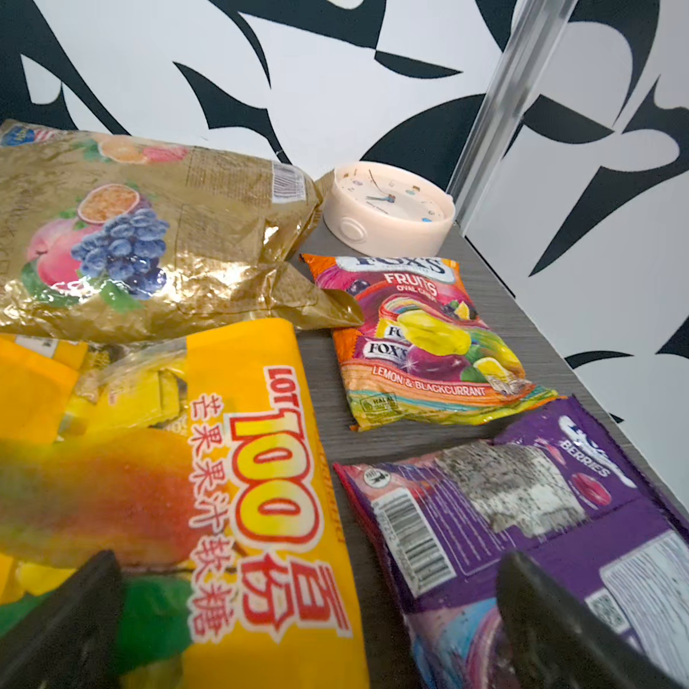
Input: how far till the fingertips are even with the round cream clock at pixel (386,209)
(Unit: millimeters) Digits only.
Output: 309
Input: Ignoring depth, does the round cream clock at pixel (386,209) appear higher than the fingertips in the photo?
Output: yes
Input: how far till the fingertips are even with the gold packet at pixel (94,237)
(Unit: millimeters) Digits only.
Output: 127
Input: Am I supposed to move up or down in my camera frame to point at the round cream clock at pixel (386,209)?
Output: up
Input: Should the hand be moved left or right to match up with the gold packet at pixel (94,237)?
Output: left
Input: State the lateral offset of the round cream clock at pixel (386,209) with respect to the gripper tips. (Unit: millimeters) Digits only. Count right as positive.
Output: 61
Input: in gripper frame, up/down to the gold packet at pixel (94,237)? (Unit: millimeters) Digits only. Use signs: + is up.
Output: 48
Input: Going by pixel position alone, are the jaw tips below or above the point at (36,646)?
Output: above
